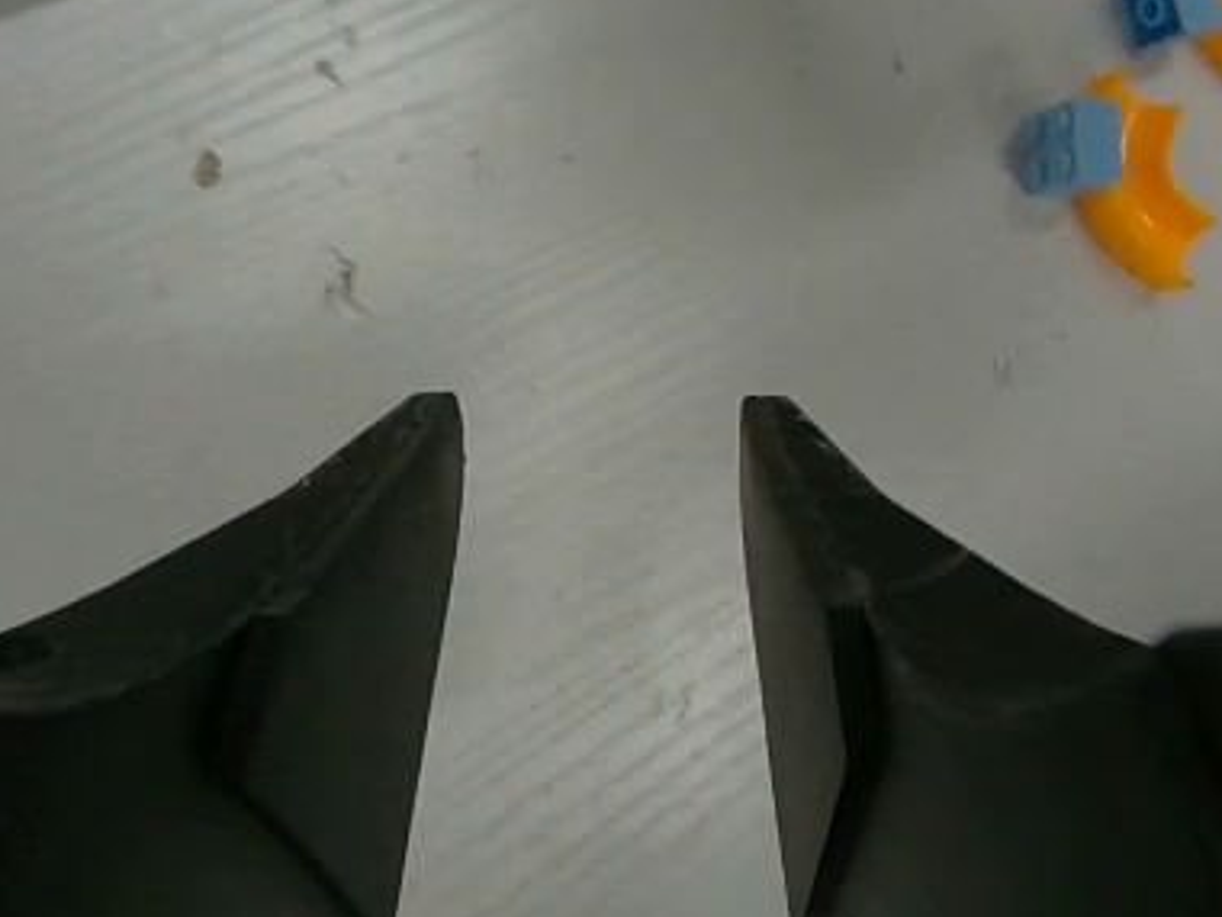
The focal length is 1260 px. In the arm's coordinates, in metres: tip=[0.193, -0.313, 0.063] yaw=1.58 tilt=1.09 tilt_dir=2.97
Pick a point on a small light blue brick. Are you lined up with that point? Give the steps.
Small light blue brick: at (1069, 146)
Where the gripper would land if it went straight down: (519, 444)
Error right in the picture ≈ 0.099 m
Error up in the picture ≈ 0.054 m
Picture right, in the arm's axes = (cos(yaw), sin(yaw)) = (cos(1.58), sin(1.58)) = (-0.009, 1.000)
Picture up, in the arm's axes = (-sin(yaw), cos(yaw)) = (-1.000, -0.009)
Move = error right × picture right + error up × picture up = 0.099 × (-0.009, 1.000) + 0.054 × (-1.000, -0.009) = (-0.055, 0.099) m
Target = tip + move = (0.193, -0.313) + (-0.055, 0.099) = (0.138, -0.214) m
Distance to move = √((-0.055)² + 0.099²) = 0.113 m
Lined up (within 0.02 m)? 0.113 ≥ 0.02, so no
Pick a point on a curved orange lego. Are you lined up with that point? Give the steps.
Curved orange lego: at (1143, 220)
Where the gripper would land if it went straight down: (519, 444)
Error right in the picture ≈ 0.118 m
Error up in the picture ≈ 0.042 m
Picture right, in the arm's axes = (cos(yaw), sin(yaw)) = (cos(1.58), sin(1.58)) = (-0.009, 1.000)
Picture up, in the arm's axes = (-sin(yaw), cos(yaw)) = (-1.000, -0.009)
Move = error right × picture right + error up × picture up = 0.118 × (-0.009, 1.000) + 0.042 × (-1.000, -0.009) = (-0.043, 0.118) m
Target = tip + move = (0.193, -0.313) + (-0.043, 0.118) = (0.150, -0.195) m
Distance to move = √((-0.043)² + 0.118²) = 0.126 m
Lined up (within 0.02 m)? 0.126 ≥ 0.02, so no
